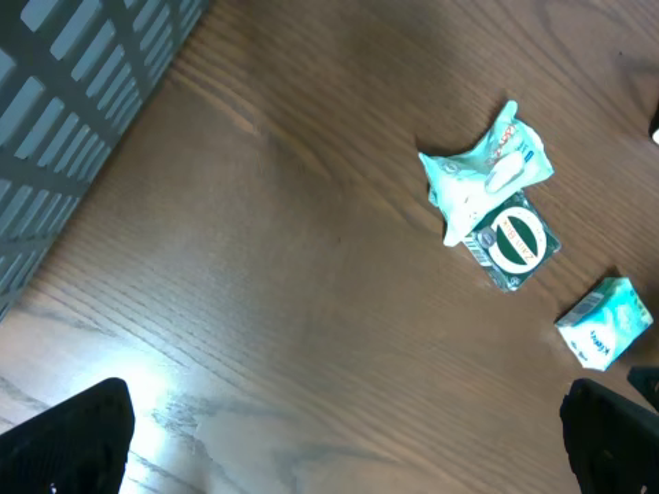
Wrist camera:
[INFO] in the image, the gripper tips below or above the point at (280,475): above
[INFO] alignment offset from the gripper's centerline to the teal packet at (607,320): right: 23.2 centimeters and down: 15.6 centimeters
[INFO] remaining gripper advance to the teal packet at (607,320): 25.2 centimeters
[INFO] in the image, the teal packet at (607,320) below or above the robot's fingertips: above
